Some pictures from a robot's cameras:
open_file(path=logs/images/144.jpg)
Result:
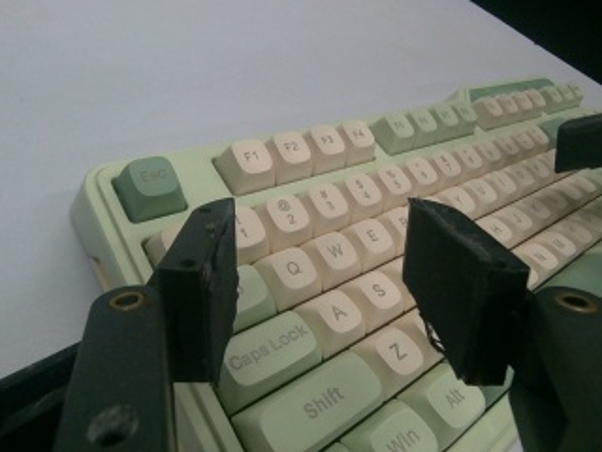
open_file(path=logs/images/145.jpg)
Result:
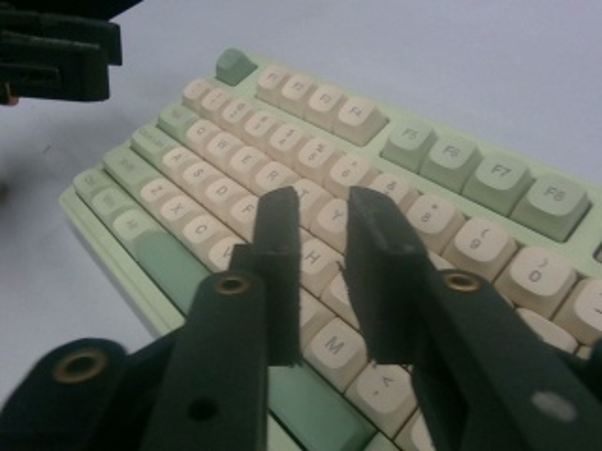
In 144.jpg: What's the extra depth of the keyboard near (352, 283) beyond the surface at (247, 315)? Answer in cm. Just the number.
2.1
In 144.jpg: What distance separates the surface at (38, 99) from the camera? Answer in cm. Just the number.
19.1
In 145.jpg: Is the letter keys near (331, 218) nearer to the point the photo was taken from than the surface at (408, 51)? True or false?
true
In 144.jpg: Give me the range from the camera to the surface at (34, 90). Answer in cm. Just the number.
19.4
